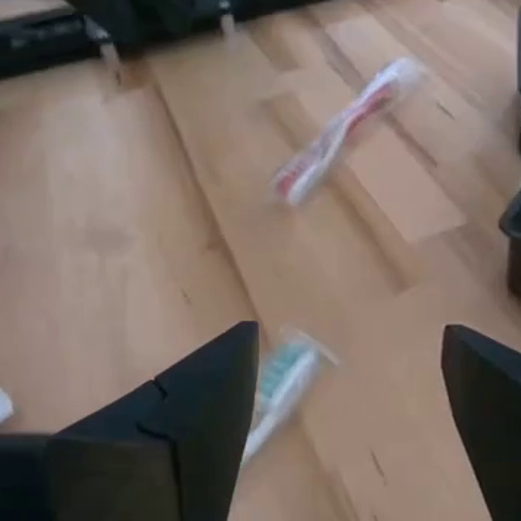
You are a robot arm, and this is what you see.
The horizontal and vertical correction to target the toothbrush at pixel x=292, y=368 is 2 cm to the left and 6 cm down.
The remaining forward travel before the fingers are even with the toothbrush at pixel x=292, y=368 is 9 cm.
